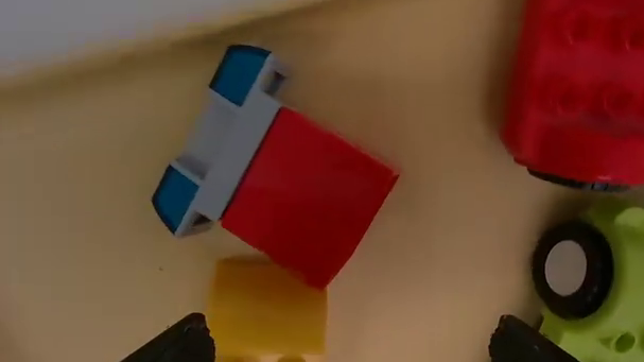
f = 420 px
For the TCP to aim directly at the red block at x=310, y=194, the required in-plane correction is 0.9 cm left and 2.9 cm up.
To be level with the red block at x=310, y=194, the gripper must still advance 1.6 cm.
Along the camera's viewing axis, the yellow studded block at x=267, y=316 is 11.3 cm out.
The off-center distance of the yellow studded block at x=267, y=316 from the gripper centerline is 2.3 cm left.
